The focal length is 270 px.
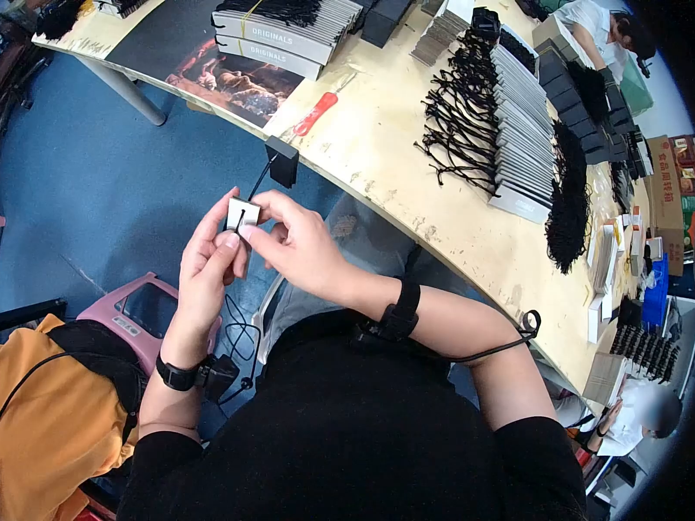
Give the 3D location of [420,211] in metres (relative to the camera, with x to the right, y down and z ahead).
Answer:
(0.081, -0.053, 0.282)

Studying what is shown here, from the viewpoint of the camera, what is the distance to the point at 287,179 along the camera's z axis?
34.1 centimetres

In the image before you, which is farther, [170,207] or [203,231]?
[170,207]

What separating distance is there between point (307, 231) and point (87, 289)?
1237 mm

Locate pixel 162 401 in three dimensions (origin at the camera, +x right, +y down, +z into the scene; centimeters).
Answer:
(-22.4, 18.1, 24.0)

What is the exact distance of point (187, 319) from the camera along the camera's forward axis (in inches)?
8.75

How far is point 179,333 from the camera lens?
0.225 metres

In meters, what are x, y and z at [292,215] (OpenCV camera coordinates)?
(-0.050, -0.042, 0.238)

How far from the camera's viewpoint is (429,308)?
25.4 centimetres

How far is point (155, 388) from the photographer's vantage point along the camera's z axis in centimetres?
24.3

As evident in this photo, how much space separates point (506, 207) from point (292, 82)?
30.2 centimetres

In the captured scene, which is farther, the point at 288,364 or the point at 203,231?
the point at 288,364

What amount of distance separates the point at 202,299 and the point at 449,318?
9.37 inches

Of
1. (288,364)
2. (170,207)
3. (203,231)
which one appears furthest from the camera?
(170,207)

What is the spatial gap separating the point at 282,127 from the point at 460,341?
0.930 ft

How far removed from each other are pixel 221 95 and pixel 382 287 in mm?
264

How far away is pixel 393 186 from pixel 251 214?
15.0 centimetres

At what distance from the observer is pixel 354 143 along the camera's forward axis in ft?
0.852

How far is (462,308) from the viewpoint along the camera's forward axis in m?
0.251

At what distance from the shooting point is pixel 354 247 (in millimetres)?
416

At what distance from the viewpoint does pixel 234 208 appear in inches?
9.57

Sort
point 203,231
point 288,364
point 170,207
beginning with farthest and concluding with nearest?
point 170,207 → point 288,364 → point 203,231
